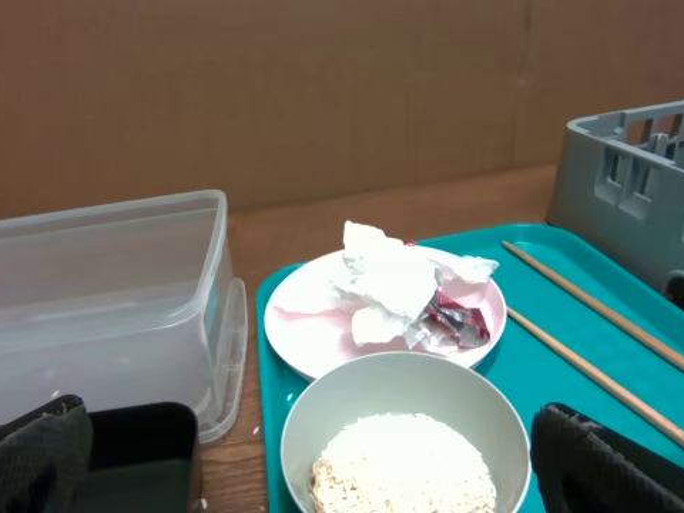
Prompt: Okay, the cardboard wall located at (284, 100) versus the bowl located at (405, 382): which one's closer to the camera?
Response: the bowl

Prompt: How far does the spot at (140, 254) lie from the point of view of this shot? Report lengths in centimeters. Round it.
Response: 43 centimeters

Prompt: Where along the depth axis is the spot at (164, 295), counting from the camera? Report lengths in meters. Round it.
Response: 0.44 meters

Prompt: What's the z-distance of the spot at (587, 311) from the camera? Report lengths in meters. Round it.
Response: 0.37 meters

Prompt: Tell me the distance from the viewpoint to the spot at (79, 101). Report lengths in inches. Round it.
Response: 20 inches

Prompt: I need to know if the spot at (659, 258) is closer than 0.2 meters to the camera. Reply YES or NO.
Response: NO

